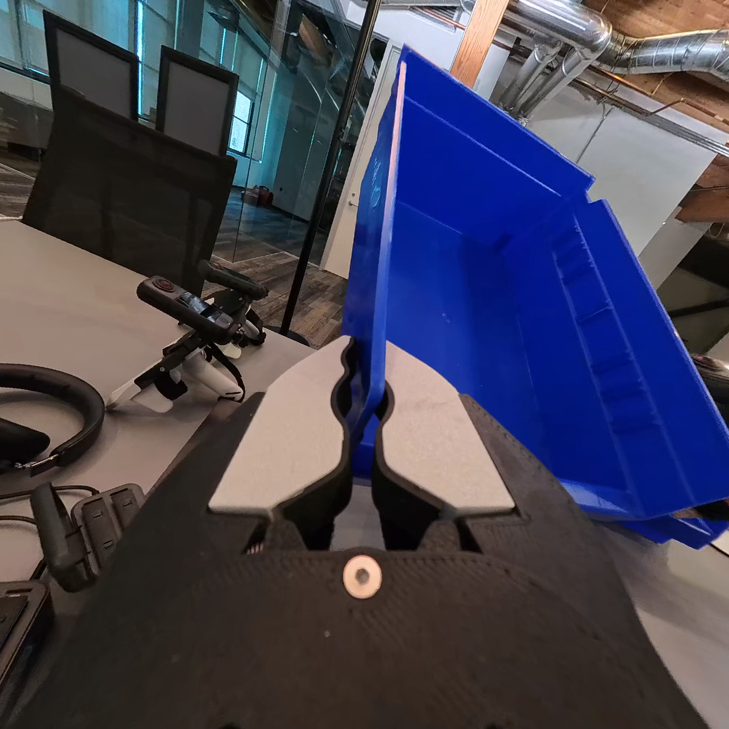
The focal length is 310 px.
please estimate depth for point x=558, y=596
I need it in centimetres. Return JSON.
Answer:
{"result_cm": 4.9}
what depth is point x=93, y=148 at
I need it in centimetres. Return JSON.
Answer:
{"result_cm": 71.4}
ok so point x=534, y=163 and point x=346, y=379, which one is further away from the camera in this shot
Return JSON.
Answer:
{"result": "point x=534, y=163"}
